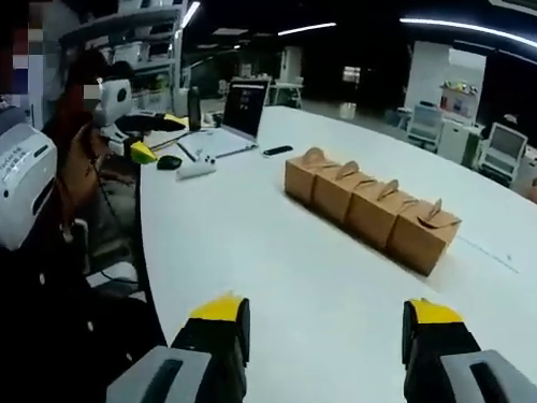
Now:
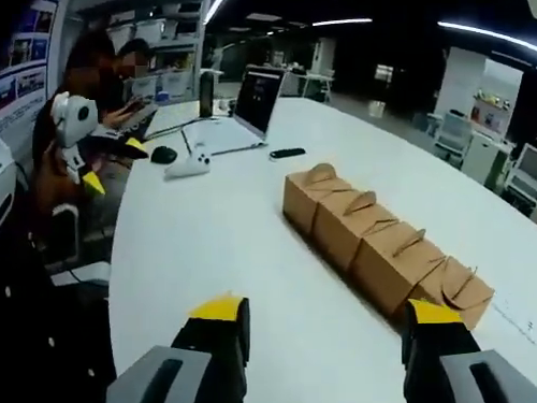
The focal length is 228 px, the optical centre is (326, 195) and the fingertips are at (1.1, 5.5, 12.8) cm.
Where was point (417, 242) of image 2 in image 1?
[392, 192]
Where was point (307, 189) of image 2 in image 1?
[305, 167]
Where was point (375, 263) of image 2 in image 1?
[365, 208]
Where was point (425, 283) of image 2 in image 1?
[404, 214]
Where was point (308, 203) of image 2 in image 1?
[307, 177]
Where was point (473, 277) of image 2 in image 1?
[440, 210]
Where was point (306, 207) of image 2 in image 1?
[305, 181]
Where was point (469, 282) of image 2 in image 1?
[438, 212]
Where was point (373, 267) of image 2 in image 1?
[364, 211]
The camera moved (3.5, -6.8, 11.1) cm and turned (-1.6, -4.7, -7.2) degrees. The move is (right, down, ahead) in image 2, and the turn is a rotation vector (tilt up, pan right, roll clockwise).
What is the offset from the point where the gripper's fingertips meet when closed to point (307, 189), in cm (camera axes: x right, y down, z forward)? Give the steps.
Match in image 1: (305, 167)
Lens distortion: small
Without the rotation = (305, 167) rotated by (1.6, 4.7, 7.2) degrees = (328, 159)
Disparity in y = 159 - 189 = -30 px
Pixels from centre = 159 - 195 = -36 px
Depth = (focal length * move down - pixels from centre * move ahead) / disparity = (228 * (-6.8) - (-36) * 11.1) / (-30) = (-1550.4 - (-399.6)) / (-30) = -1150.8 / (-30) = 38.4 cm
Right of the camera = (x - centre x) * depth / focal length = (307 - 326) * 38.4 / 228 = -3.2 cm
Down from the camera = (y - centre y) * depth / focal length = (189 - 195) * 38.4 / 228 = -1.0 cm
From the fingertips = (right, down, depth) - fingertips = (-3.2, -1.0, 38.4) - (1.1, 5.5, 12.8) = (-4.3, -6.5, 25.6) cm
Would closing now pinch that exact spot? no
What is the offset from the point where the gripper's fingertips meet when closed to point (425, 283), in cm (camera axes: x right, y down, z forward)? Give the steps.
Match in image 1: (404, 214)
Lens distortion: too large to triangulate
Depth by eye ~ 24.5 cm
Right of the camera ~ 12.2 cm
Down from the camera ~ 10.7 cm
From the fingertips = (right, down, depth) - fingertips = (12.2, 10.7, 24.5) - (1.1, 5.5, 12.8) = (11.1, 5.2, 11.7) cm
Would closing now pinch that exact spot? no
